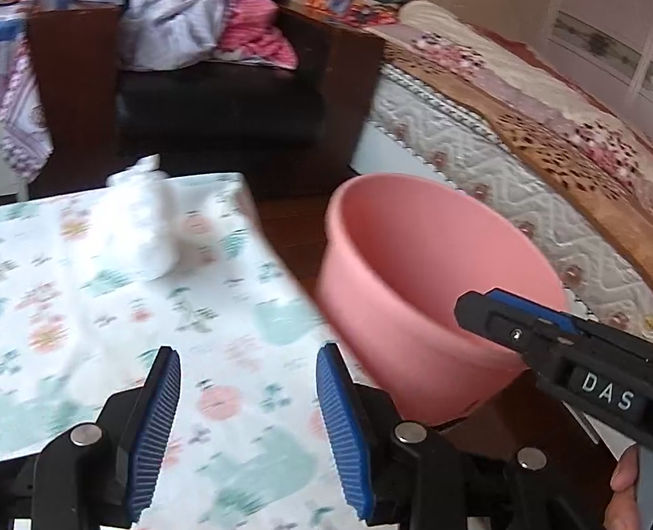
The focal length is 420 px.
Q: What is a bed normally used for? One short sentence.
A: It is used for sleeping or resting.
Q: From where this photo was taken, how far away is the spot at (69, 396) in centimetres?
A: 17.9
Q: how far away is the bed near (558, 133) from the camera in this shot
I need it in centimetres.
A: 99.7
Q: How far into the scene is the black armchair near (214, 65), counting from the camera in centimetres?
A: 96.3
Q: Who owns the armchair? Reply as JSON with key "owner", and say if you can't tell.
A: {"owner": "can't tell from the photo"}
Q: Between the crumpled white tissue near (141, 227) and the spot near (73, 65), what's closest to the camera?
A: crumpled white tissue
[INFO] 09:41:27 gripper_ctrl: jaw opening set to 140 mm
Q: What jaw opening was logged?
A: 140 mm
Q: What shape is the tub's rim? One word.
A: Round
